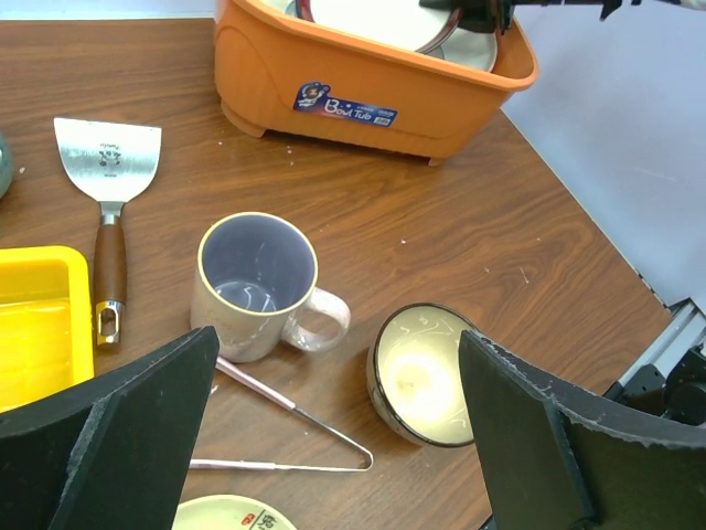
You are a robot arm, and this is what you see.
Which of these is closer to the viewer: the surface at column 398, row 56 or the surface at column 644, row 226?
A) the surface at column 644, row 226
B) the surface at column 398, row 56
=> B
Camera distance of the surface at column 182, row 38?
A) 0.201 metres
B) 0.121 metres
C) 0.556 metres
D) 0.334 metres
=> C
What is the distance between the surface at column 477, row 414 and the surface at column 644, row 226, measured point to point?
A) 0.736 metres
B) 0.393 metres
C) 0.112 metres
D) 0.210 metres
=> A
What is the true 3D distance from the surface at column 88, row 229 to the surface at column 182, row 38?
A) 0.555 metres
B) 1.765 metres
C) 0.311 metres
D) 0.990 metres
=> C
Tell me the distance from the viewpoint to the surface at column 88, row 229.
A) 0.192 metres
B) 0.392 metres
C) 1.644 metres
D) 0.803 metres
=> B
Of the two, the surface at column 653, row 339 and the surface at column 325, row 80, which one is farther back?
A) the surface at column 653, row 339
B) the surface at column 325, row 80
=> A
